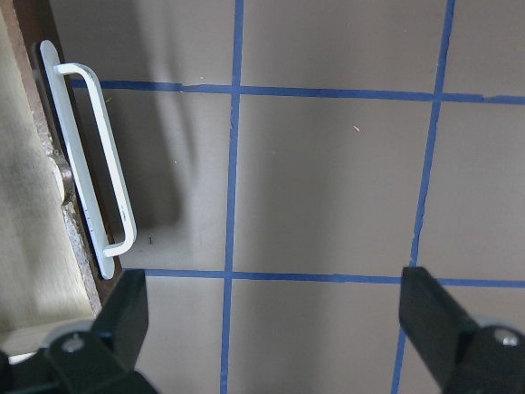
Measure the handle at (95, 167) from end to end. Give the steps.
Physical span: about 17.4 cm
Edges: (68, 63), (119, 254)
Span in pixels = sqrt((119 - 68)^2 + (254 - 63)^2) = 198 px
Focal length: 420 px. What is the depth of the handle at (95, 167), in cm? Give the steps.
Depth = focal length * physical span / span in pixels = 420 * 17.4 / 198 = 36.9 cm
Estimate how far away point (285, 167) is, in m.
0.52
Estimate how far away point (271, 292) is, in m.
0.56
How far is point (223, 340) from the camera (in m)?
0.57
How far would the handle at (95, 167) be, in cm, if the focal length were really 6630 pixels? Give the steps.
Depth = focal length * physical span / span in pixels = 6630 * 17.4 / 198 = 582.6 cm
